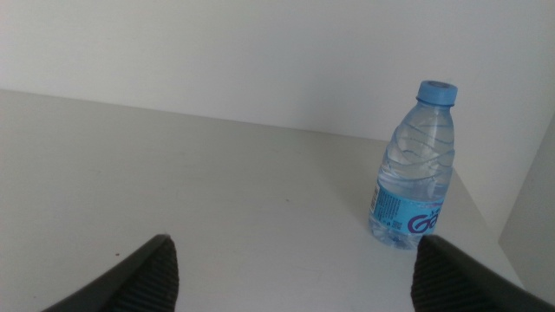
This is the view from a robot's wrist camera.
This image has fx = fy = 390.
Operator: How long is the bottle in actual size?
A. 16.0 cm
B. 30.6 cm
C. 58.8 cm
Robot: A
Operator: Compute the depth of the bottle in camera coordinates.
A. 63.5 cm
B. 35.0 cm
Robot: B
